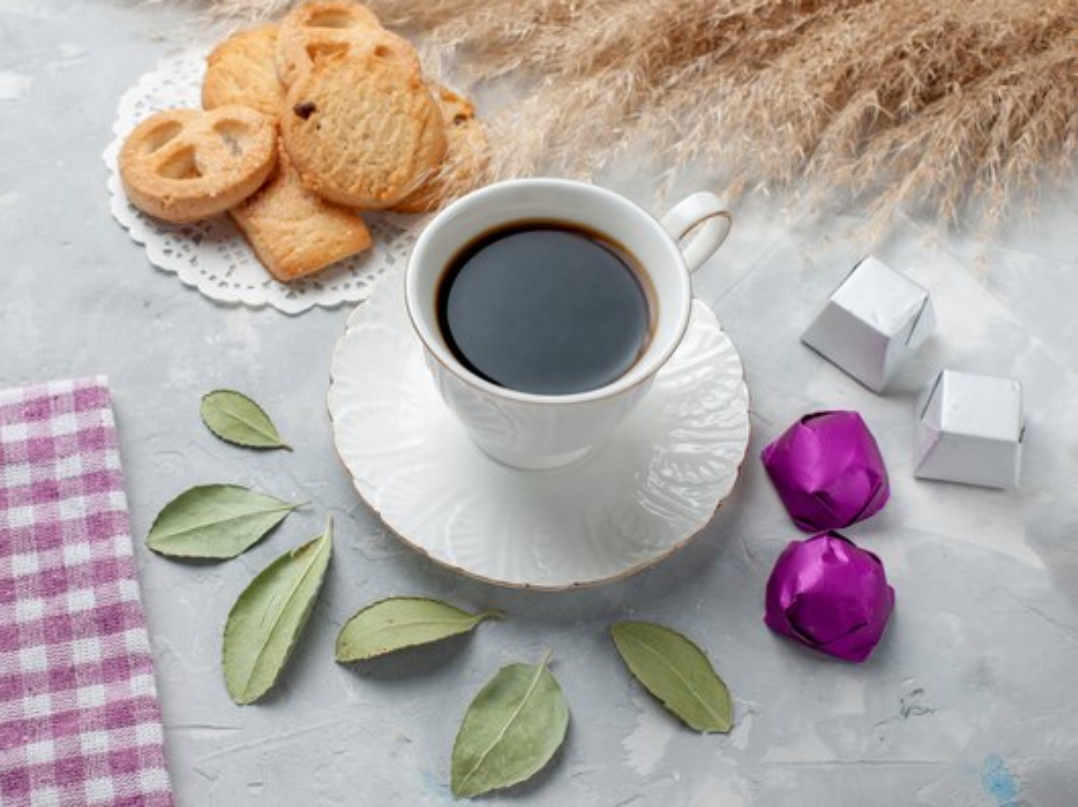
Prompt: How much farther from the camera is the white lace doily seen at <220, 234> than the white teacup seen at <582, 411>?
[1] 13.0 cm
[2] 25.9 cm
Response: 1

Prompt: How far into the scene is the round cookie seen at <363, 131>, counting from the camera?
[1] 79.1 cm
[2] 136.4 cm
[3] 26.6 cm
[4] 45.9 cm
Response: 1

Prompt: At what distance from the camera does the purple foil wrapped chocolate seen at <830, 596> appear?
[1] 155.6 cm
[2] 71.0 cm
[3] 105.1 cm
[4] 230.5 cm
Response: 2

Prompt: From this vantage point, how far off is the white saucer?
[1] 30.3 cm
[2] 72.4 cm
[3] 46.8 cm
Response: 2

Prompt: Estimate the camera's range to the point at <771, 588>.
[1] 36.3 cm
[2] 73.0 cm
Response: 2

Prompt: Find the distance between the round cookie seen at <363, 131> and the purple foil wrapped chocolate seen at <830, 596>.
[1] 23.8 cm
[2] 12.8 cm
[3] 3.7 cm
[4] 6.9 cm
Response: 1

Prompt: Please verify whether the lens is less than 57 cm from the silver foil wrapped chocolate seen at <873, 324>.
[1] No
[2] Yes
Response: 1

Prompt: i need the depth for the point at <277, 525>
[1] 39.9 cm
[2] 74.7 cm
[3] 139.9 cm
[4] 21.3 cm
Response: 2

